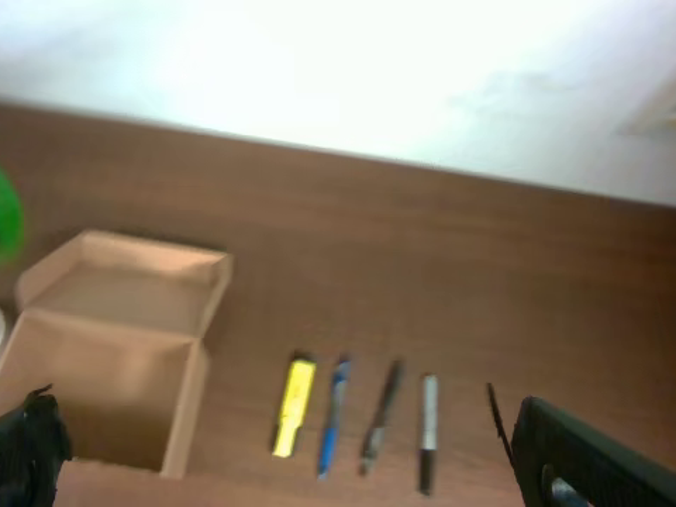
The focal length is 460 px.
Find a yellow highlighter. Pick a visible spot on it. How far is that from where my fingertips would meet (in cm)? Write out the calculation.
Where the fingertips would meet: pixel (288, 420), depth ≈ 9.5 cm
Yellow highlighter: pixel (302, 371), depth ≈ 55.3 cm
Forward = object depth - fingertip depth = 55.3 - 9.5 = 45.8 cm
Right of the fingertips ≈ 1.5 cm
Down from the fingertips ≈ 10.8 cm
Straight-line distance = √(forward² + right² + down²) = √(45.8² + 1.5² + 10.8²) = 47.1 cm
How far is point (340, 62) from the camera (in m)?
0.57
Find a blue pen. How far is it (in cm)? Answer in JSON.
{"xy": [340, 378], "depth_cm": 56.0}
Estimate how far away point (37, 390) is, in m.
0.53
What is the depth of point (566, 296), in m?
0.63
